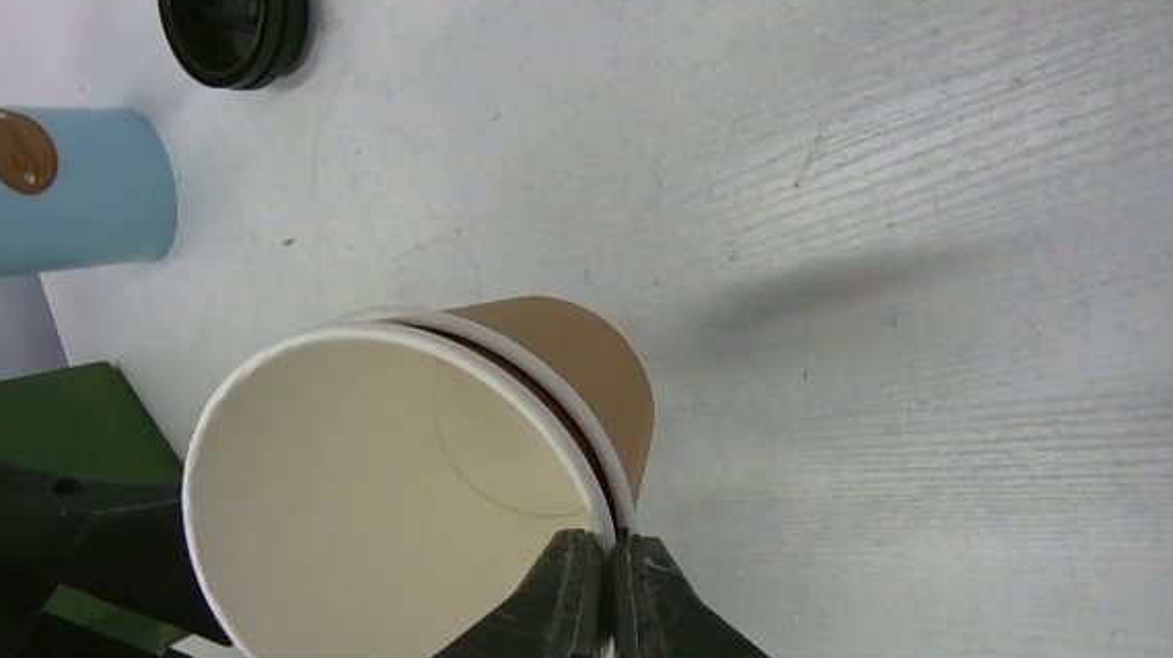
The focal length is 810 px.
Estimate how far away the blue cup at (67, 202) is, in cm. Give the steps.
True span: about 9.9 cm
Edges: (67, 110), (67, 268)
Span in the image = 268 - 110 = 158 px
Depth = focal length * true span / span in the image = 810 * 9.9 / 158 = 50.8 cm
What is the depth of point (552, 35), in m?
0.33
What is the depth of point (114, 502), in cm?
22.0
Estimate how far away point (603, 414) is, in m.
0.15
